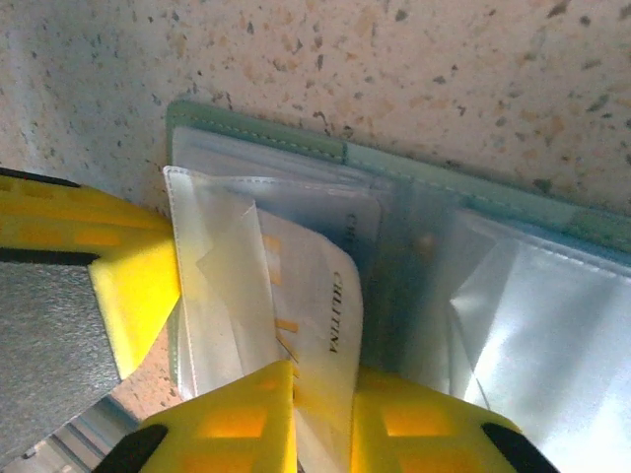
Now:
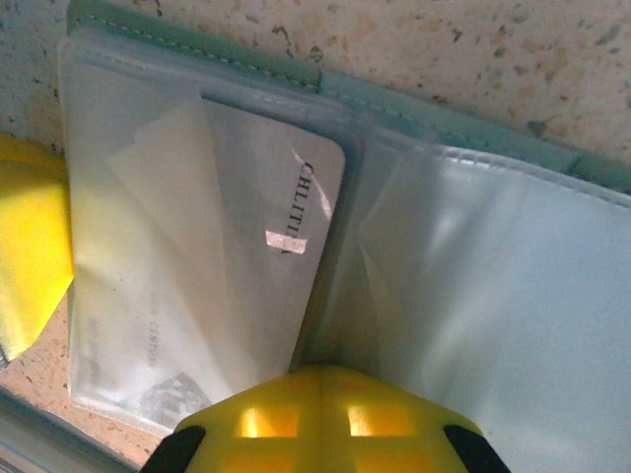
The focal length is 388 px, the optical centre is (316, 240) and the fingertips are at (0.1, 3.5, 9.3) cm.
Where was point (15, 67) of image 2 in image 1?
[134, 152]
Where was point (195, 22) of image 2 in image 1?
[256, 112]
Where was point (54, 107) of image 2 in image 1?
[158, 180]
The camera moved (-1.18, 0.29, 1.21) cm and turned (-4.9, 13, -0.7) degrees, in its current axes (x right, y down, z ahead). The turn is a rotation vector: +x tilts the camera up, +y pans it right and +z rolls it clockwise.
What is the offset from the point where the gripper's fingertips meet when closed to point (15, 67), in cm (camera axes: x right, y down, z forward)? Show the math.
Match in image 1: (134, 152)
Lens distortion: small
Corrected for the turn = (134, 152) rotated by (4.9, -13, 0.7) degrees = (6, 96)
Shift in y = 96 − 67 = 29 px
Pixels from centre = 96 − 240 = -144 px
Depth = (focal length × move down − pixels from centre × move ahead) ÷ shift = (388 × 0.29 − (-144) × 1.21) ÷ 29 = (112.52 − (-174.24)) ÷ 29 = 286.76 ÷ 29 = 9.9 cm
Right of the camera = (x − centre x) × depth ÷ focal length = (15 − 316) × 9.9 ÷ 388 = -7.7 cm
Down from the camera = (y − centre y) × depth ÷ focal length = (67 − 240) × 9.9 ÷ 388 = -4.4 cm
Offset = (right, down, depth) − fingertips = (-7.7, -4.4, 9.9) − (0.1, 3.5, 9.3) = (-7.8, -7.9, 0.6) cm
Would the fingertips close on that exact spot? no
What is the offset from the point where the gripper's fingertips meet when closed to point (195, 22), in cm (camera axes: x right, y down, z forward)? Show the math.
Match in image 1: (256, 112)
Lens distortion: small
Corrected for the turn = (256, 112) rotated by (4.9, -13, 0.7) degrees = (159, 63)
Shift in y = 63 − 22 = 41 px
Pixels from centre = 63 − 240 = -177 px
Depth = (focal length × move down − pixels from centre × move ahead) ÷ shift = (388 × 0.29 − (-177) × 1.21) ÷ 41 = (112.52 − (-214.17)) ÷ 41 = 326.69 ÷ 41 = 8.0 cm
Right of the camera = (x − centre x) × depth ÷ focal length = (195 − 316) × 8.0 ÷ 388 = -2.5 cm
Down from the camera = (y − centre y) × depth ÷ focal length = (22 − 240) × 8.0 ÷ 388 = -4.5 cm
Offset = (right, down, depth) − fingertips = (-2.5, -4.5, 8.0) − (0.1, 3.5, 9.3) = (-2.6, -8.0, -1.3) cm
Would the fingertips close on that exact spot? no
